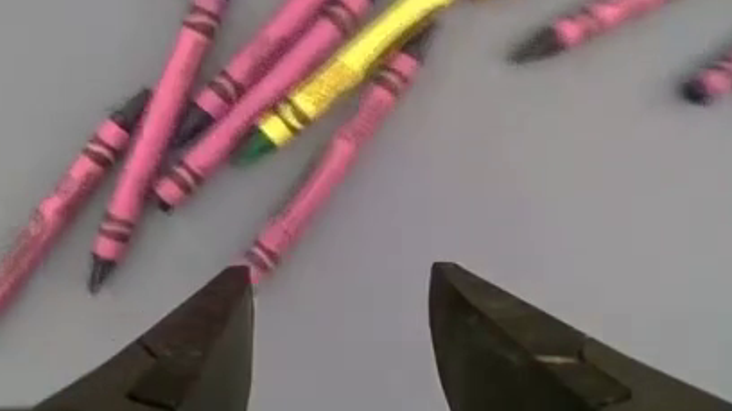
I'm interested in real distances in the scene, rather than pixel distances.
The vector from the point at (589, 280) to the point at (413, 266) has a length of 5.6 cm.
The point at (155, 160) is at a depth of 15.1 cm.
A straight line from the point at (155, 160) to the point at (451, 185) would be 8.5 cm long.
A string stretched from the point at (151, 345) to the point at (253, 182) would measure 9.7 cm.
From the look of it, the point at (413, 266) is 17.7 cm from the camera.
Measured from the camera, the farther of the point at (501, 157) and the point at (151, 345) is the point at (501, 157).
